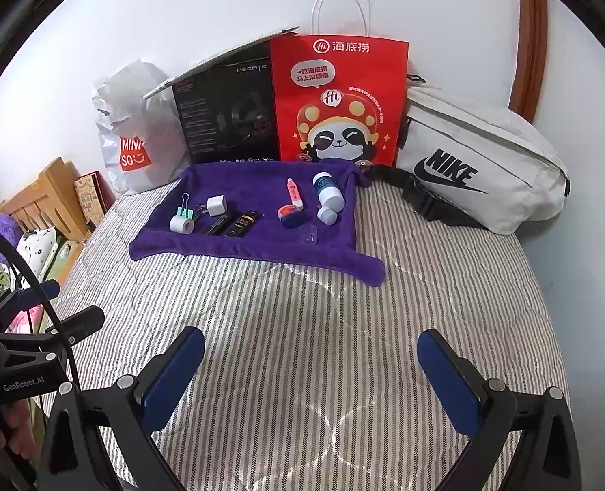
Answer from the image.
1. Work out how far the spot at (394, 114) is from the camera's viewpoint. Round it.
38cm
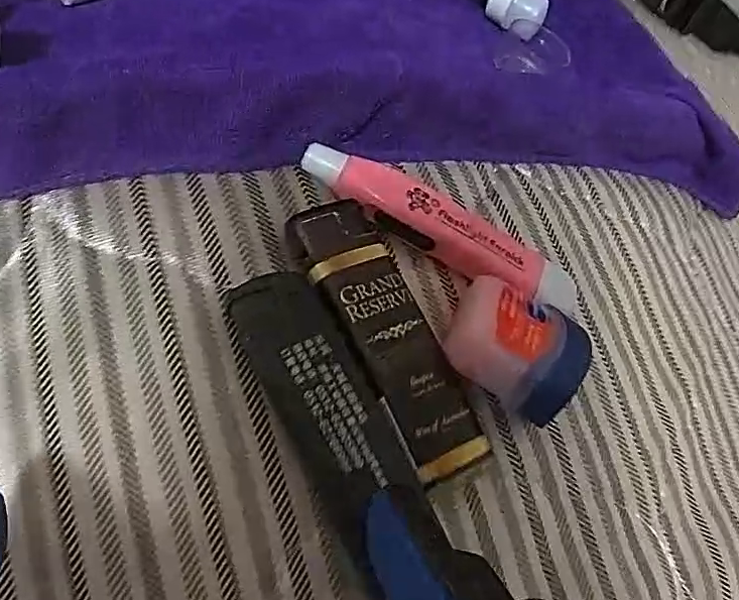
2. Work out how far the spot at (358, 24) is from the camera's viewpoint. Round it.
22cm
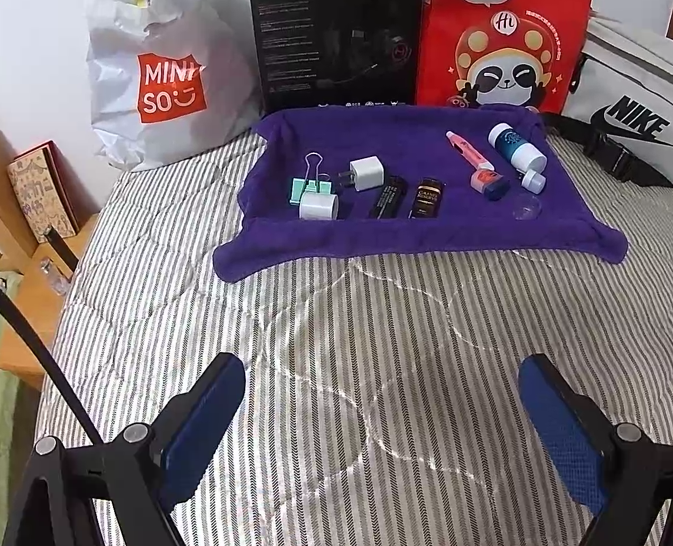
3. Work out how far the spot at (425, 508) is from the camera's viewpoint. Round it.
20cm
